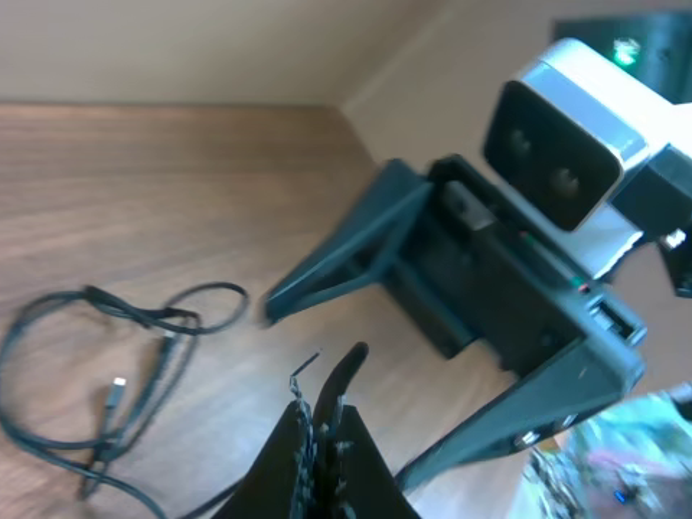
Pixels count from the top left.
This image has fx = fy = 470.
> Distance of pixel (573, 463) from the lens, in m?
2.419 m
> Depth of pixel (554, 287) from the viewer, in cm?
16.4 cm
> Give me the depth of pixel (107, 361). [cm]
43.1 cm
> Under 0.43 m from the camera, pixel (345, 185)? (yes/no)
no
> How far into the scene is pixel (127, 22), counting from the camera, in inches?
19.4 in
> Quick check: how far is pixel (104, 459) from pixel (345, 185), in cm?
61.1 cm
